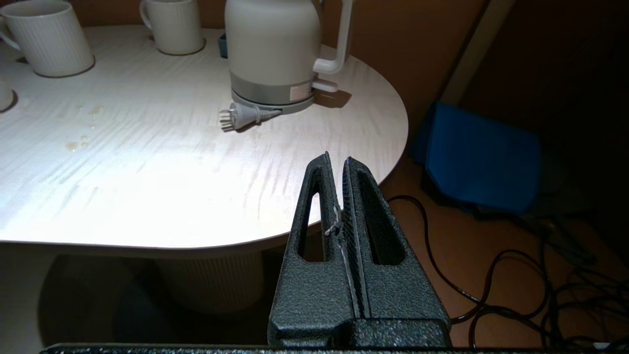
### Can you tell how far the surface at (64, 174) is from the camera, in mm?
358mm

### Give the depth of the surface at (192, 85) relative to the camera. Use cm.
53cm

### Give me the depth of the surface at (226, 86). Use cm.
53cm

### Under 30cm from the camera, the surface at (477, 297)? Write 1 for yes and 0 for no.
0

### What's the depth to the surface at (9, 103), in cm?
45cm

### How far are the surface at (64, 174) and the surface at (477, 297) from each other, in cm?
71cm

